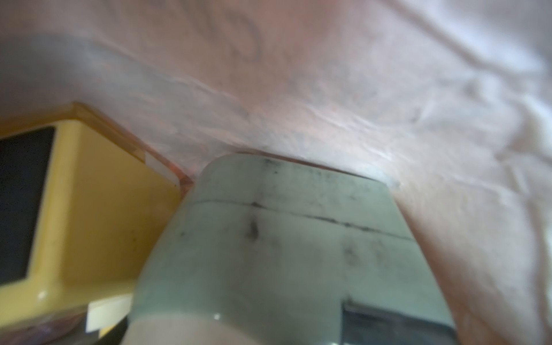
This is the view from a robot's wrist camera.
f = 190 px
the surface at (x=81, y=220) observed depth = 71 millimeters.
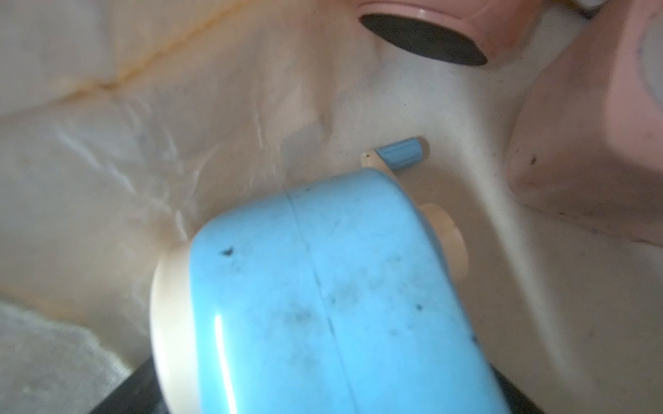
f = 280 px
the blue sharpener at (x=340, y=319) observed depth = 58 millimeters.
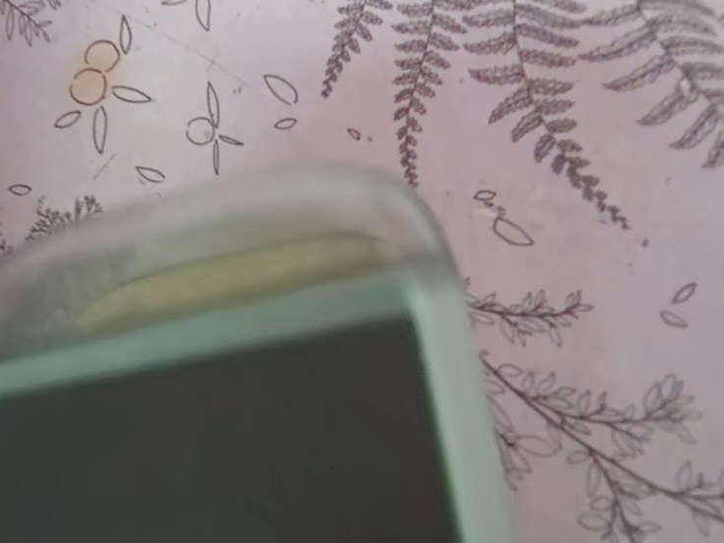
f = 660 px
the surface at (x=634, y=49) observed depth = 149 millimeters.
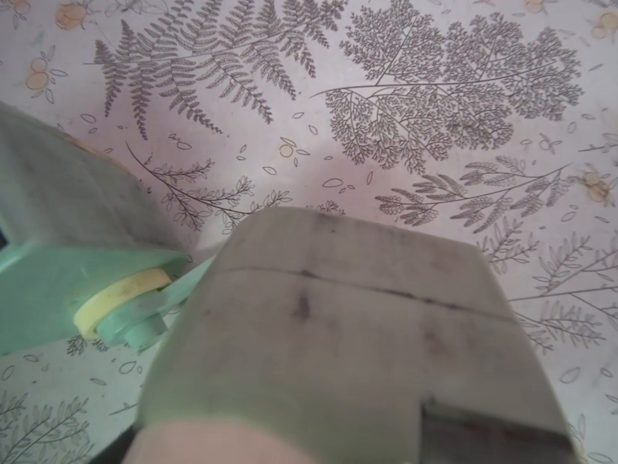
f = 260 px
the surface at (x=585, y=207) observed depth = 133 millimeters.
